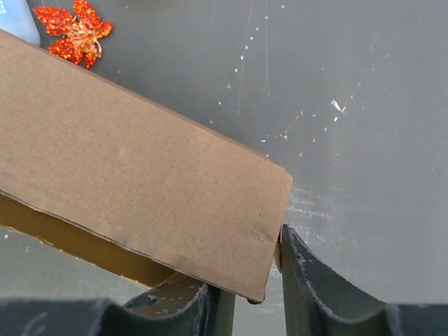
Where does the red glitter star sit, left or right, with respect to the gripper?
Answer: Left
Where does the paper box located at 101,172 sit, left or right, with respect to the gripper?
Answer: Left
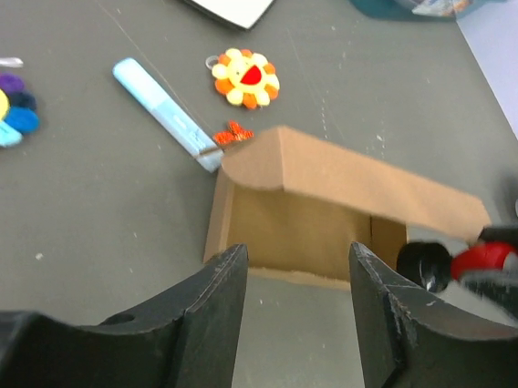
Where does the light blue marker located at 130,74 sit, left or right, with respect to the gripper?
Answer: Left
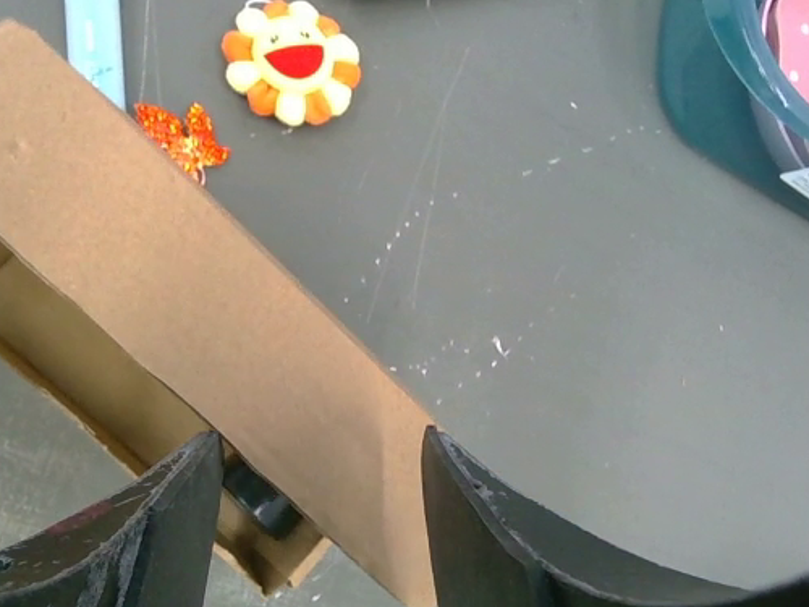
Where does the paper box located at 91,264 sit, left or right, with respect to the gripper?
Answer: Left
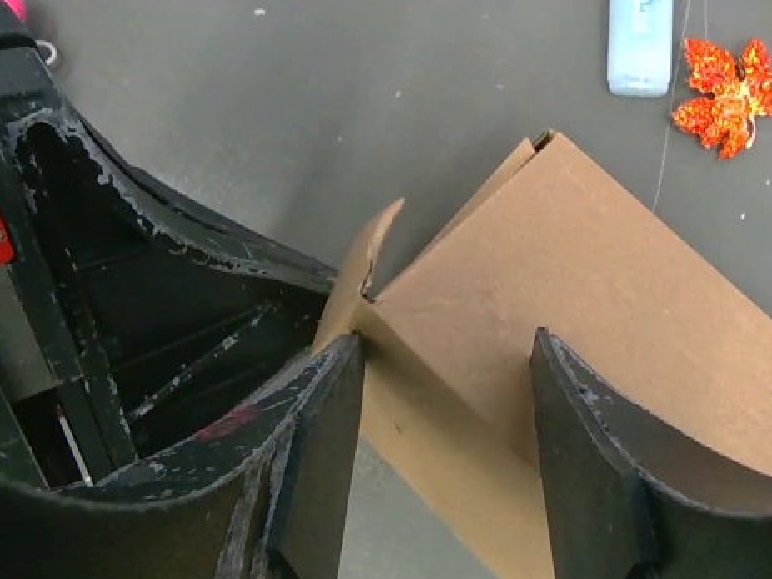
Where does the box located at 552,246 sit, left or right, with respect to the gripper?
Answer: Right
